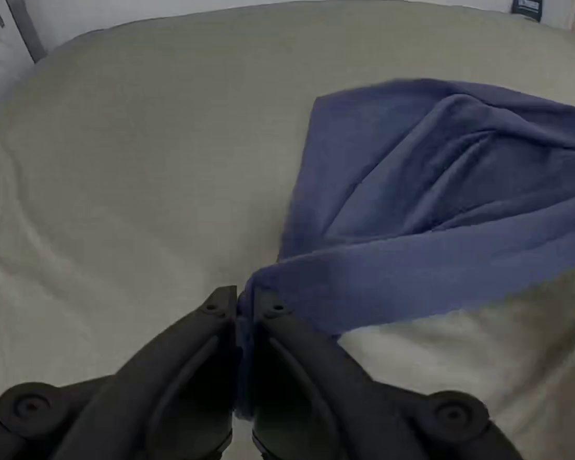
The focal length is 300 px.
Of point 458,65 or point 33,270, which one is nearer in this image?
point 33,270

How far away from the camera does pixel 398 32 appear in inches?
19.01

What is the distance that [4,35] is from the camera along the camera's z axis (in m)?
0.488

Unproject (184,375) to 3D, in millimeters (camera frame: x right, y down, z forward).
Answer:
(-24, 38, 68)

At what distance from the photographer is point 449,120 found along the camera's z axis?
0.266 m

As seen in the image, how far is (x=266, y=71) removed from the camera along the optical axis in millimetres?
394

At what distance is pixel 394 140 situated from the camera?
0.269 metres

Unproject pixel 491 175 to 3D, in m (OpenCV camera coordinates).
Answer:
(0.195, -0.040, 0.237)

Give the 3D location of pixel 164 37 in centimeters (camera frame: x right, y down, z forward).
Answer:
(-27.7, -43.7, 53.7)

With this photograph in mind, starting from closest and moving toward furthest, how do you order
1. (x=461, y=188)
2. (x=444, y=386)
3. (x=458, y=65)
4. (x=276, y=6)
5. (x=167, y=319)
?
(x=444, y=386) → (x=167, y=319) → (x=461, y=188) → (x=458, y=65) → (x=276, y=6)

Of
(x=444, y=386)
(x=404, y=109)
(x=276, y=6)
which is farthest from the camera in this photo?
(x=276, y=6)

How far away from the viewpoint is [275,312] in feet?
0.319

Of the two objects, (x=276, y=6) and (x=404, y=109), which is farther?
(x=276, y=6)

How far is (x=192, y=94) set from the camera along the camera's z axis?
1.211 feet

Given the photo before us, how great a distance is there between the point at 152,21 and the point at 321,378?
961 millimetres

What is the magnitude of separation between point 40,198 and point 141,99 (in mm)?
212

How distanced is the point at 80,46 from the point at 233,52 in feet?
1.851

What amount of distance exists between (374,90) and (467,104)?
0.365 feet

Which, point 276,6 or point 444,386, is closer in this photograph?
point 444,386

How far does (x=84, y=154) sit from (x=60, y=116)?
16.4 cm

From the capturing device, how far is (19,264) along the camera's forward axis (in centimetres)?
22.2

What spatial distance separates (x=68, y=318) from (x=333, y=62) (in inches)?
18.65

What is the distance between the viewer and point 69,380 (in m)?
0.171
